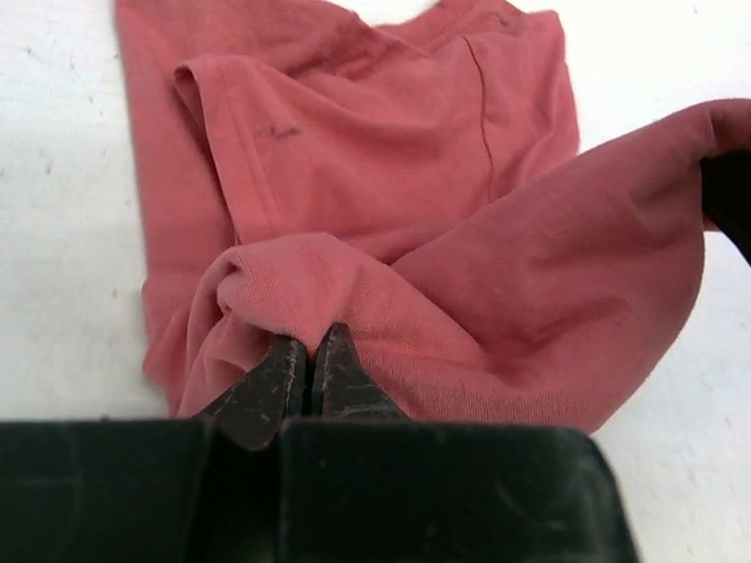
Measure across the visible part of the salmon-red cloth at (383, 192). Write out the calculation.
True size ≈ 22.2 cm
Opposite edges: (140, 184), (699, 204)
Size in pixels = sqrt((699 - 140)^2 + (204 - 184)^2) = 559 px
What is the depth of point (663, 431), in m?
0.297
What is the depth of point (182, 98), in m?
0.243
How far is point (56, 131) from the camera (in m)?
0.233
